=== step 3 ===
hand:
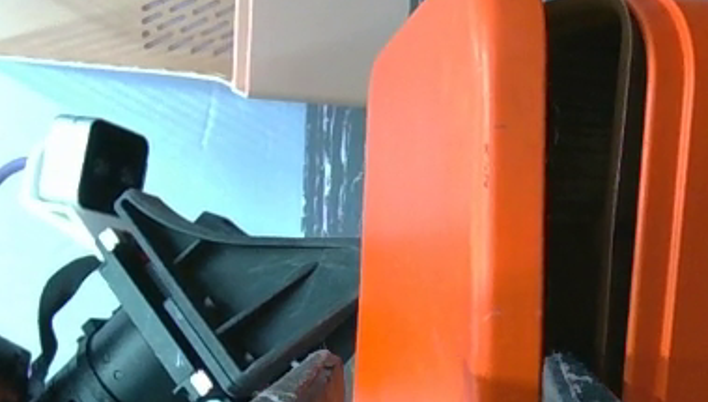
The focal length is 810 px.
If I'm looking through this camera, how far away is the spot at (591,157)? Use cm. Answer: approx. 16.6 centimetres
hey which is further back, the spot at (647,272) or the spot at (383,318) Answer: the spot at (383,318)
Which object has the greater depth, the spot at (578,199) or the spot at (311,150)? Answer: the spot at (311,150)
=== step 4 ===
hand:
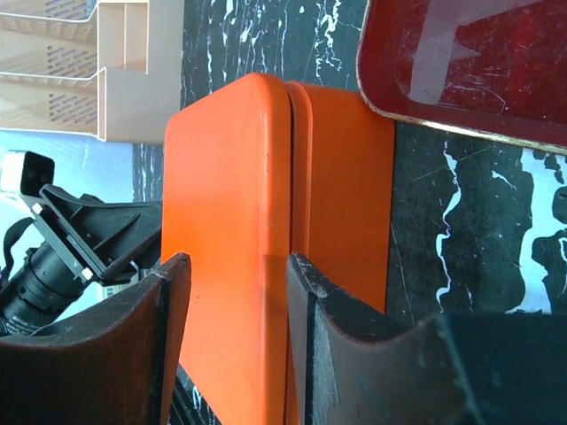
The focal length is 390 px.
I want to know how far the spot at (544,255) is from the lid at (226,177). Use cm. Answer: approx. 13.8 centimetres
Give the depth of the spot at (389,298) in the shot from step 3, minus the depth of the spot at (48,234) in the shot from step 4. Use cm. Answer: -7.8 centimetres
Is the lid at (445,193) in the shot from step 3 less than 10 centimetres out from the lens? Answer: no
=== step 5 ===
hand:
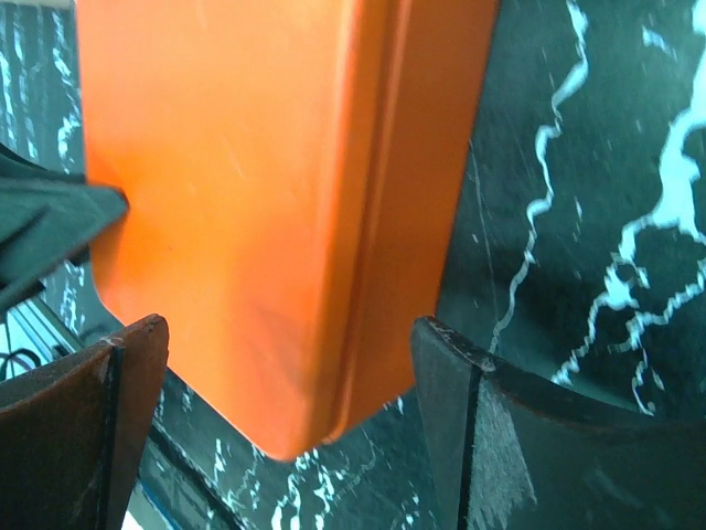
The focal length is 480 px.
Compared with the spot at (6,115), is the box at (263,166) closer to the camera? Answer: yes
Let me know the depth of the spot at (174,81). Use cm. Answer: approx. 17.6 centimetres
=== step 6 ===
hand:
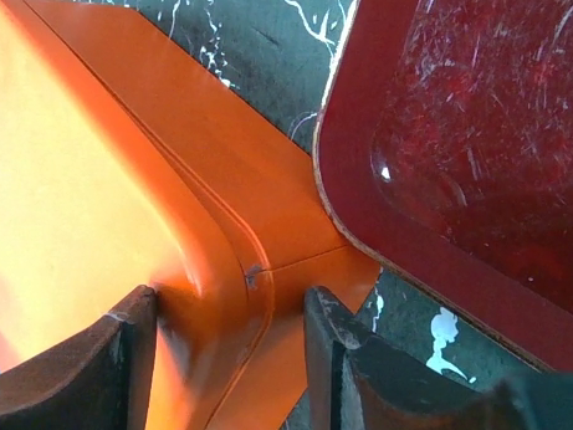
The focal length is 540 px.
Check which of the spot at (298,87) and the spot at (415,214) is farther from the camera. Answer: the spot at (298,87)
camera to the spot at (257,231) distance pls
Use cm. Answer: approx. 14.0 centimetres
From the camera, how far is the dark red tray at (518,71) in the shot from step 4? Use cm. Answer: approx. 14.6 centimetres
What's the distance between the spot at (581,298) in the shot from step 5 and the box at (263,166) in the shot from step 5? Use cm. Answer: approx. 11.3 centimetres
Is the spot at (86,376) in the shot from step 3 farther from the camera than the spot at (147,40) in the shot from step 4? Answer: no
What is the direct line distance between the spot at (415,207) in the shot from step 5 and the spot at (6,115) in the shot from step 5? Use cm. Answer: approx. 55.5 centimetres
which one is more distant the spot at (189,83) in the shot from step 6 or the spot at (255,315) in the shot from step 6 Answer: the spot at (189,83) in the shot from step 6
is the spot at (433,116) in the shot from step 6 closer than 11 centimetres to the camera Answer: no
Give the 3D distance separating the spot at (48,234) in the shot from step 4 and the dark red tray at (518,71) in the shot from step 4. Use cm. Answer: approx. 32.7 centimetres
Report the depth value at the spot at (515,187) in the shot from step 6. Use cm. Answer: approx. 14.3 centimetres
